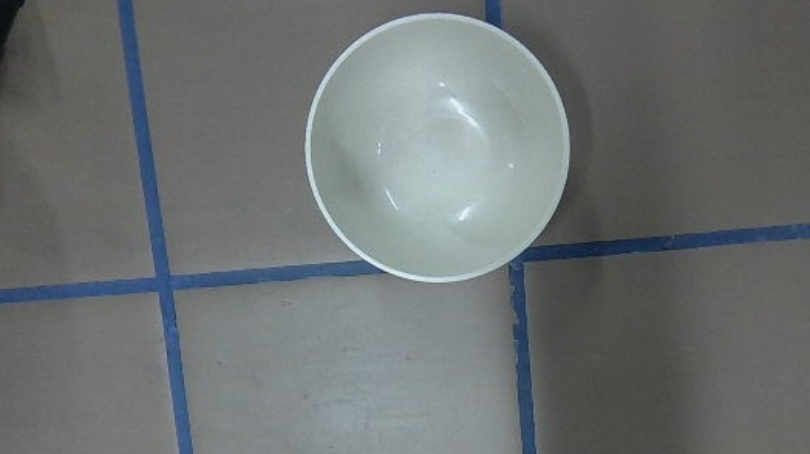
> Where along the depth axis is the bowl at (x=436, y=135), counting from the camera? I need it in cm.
48.0 centimeters
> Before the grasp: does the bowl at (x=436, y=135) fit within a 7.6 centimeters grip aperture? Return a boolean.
false
